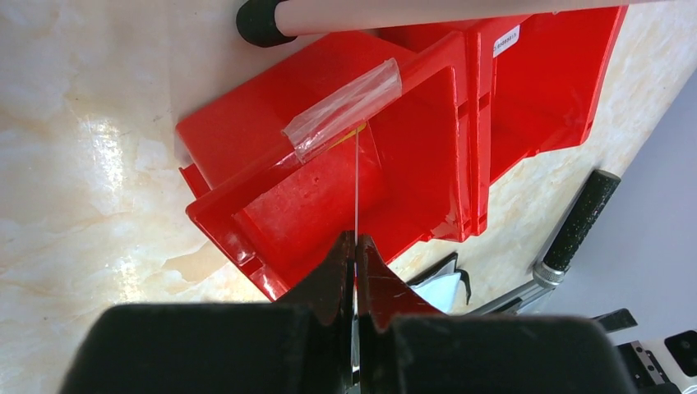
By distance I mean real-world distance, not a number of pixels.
Find the distance between point 673,50 and point 413,170. Answer in a sentence.
The distance is about 51.2 centimetres.
please estimate depth for point 192,125
Tell me briefly.
Roughly 16.1 centimetres from the viewpoint.
Where along the depth axis is point 673,50, counting from the camera? Tell me briefly.
Looks like 48.4 centimetres.
Which of point 296,20 or point 38,364 is the shorter distance from the camera? Tell me briefly.
point 296,20
Estimate how far from the lens point 513,156 is. Answer in a sentence.
Point 513,156 sits about 29.4 centimetres away.
Estimate the real-world distance between point 356,99 and point 38,364. Tell me briefly.
Just about 23.0 centimetres.
